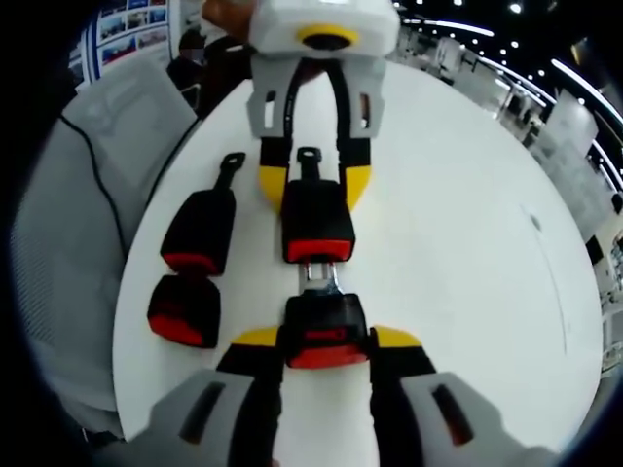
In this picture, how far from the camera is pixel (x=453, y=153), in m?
Somewhere near 0.293 m.
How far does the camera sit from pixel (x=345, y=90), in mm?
The depth is 115 mm.
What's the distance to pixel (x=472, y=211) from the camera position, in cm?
Pixel (x=472, y=211) sits about 21.3 cm away.
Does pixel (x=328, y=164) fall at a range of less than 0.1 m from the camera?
no
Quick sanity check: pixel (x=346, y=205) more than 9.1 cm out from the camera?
yes
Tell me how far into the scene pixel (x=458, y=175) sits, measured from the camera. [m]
Looks like 0.253 m.
